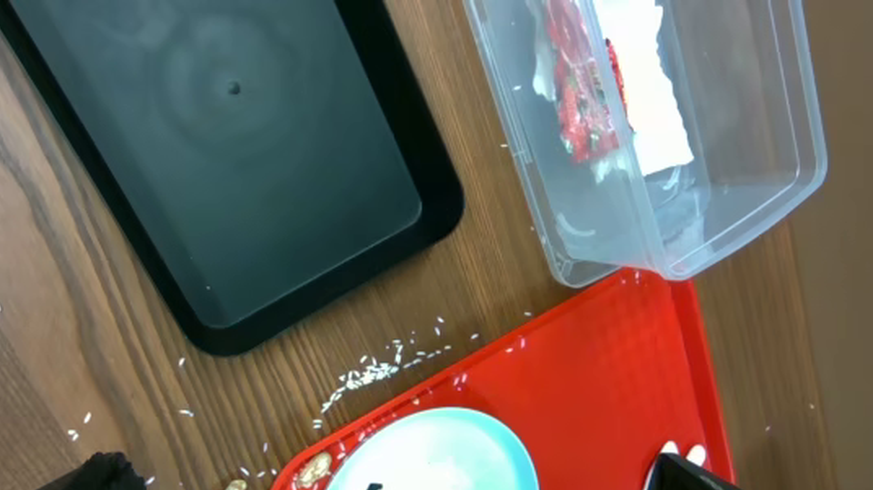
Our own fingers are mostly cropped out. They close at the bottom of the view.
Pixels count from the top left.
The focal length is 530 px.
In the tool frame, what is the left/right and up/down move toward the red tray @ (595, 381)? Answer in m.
0.170 m to the right; 0.192 m down
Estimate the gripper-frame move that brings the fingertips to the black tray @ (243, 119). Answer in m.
0.091 m to the left; 0.027 m up; 0.260 m forward
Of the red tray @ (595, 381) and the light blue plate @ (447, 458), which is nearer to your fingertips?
the light blue plate
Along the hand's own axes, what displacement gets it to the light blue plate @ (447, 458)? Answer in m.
0.039 m to the right; 0.206 m down; 0.224 m forward
